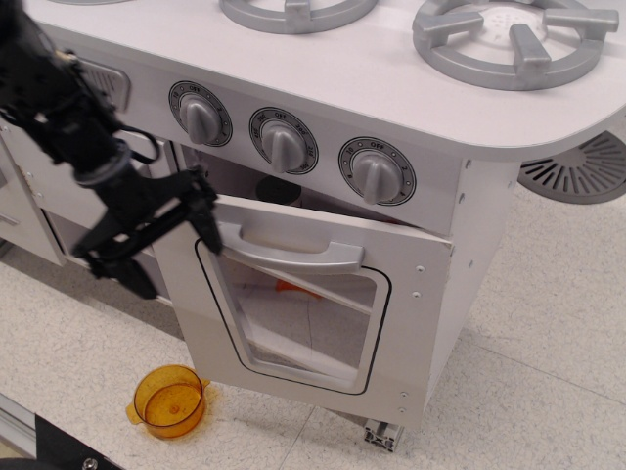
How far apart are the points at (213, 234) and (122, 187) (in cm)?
7.9
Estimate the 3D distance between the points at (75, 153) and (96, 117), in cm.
2.5
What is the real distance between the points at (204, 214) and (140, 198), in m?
0.049
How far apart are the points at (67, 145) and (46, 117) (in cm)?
3.0
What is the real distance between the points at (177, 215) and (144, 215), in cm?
2.8
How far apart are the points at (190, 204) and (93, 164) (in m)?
0.075
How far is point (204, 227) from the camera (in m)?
0.426
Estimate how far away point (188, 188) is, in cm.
42.2
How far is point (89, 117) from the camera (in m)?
0.345
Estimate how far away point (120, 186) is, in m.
0.378
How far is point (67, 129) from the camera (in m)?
0.343
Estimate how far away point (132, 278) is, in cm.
41.6
